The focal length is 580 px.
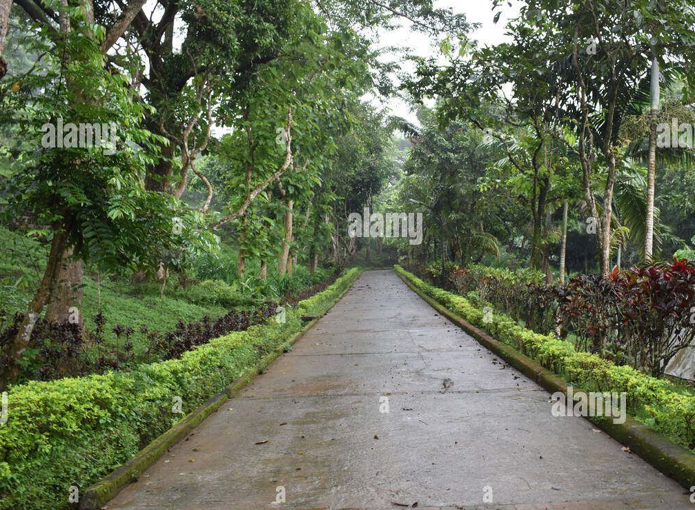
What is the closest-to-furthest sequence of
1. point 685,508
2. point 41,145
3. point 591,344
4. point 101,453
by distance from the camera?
1. point 685,508
2. point 101,453
3. point 41,145
4. point 591,344

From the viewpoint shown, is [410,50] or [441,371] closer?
[441,371]

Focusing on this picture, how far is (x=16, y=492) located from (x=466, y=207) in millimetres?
19198

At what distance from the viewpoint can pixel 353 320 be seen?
51.0ft

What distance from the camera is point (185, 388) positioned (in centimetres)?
615

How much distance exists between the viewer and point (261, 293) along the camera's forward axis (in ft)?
49.0

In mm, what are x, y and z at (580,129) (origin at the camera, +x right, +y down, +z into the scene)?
(4290, -2314, 10388)

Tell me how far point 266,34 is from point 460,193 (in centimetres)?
1139

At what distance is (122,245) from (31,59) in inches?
1655

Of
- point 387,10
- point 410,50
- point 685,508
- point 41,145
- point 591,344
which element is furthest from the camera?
point 410,50

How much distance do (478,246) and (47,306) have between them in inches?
668

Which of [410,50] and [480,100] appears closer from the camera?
[480,100]

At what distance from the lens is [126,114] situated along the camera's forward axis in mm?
5554

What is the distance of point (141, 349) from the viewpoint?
26.9 feet

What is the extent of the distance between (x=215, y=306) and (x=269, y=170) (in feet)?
11.0

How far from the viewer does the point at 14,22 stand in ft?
65.2

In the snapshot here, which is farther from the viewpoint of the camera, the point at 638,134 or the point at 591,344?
the point at 638,134

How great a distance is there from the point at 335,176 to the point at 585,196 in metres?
16.1

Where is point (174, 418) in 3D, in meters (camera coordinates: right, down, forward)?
(-1.66, 1.58, 5.69)

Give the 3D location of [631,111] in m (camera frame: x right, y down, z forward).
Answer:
(5.99, -3.04, 11.86)

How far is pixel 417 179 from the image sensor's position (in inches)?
1022

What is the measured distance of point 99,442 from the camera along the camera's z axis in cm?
441

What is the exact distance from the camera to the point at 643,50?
9206 mm
